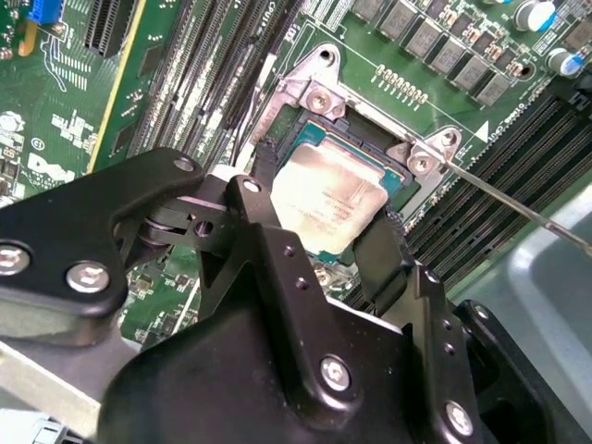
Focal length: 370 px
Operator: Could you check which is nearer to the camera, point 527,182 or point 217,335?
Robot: Point 217,335.
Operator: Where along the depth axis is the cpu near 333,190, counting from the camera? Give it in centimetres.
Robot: 14.5 cm.
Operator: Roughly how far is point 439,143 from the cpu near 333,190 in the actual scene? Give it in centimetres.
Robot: 4.4 cm.
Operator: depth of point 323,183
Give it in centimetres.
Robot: 14.4 cm.
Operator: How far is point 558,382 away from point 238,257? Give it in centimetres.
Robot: 12.4 cm.
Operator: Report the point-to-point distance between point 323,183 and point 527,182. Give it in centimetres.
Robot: 8.2 cm.
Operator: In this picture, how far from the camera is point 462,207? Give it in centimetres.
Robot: 15.7 cm.
